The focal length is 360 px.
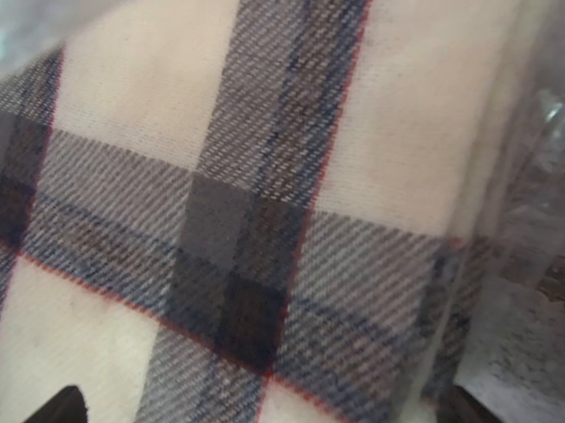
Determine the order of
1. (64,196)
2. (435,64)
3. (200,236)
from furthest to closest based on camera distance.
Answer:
(64,196) → (200,236) → (435,64)

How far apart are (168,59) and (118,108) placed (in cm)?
2.8

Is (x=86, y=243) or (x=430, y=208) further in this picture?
(x=86, y=243)

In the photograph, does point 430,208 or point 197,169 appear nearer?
point 430,208

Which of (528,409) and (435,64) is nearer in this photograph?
(435,64)

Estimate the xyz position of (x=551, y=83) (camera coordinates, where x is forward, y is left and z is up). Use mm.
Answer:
(130, -91, 41)

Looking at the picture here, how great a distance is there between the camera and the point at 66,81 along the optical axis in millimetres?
154

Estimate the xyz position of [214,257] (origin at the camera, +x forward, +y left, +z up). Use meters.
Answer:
(0.125, 0.024, -0.015)

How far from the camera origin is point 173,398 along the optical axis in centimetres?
12.9

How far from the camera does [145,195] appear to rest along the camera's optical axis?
0.441 ft

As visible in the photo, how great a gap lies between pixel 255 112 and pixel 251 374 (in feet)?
0.266

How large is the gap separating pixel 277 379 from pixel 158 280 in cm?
5.3

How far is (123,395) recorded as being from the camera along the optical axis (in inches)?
5.30

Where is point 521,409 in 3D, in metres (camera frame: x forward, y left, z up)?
(0.132, -0.081, -0.063)

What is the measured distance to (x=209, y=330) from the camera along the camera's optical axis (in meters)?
0.126

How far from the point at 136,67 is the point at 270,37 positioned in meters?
0.058

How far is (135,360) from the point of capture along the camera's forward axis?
13.4 centimetres

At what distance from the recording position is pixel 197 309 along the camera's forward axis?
0.417 ft

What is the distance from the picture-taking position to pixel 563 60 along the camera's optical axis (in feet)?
0.424

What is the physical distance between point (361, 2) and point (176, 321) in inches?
4.56

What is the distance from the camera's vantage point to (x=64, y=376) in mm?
144

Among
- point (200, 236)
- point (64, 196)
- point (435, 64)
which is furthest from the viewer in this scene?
point (64, 196)

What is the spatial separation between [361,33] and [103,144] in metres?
0.104
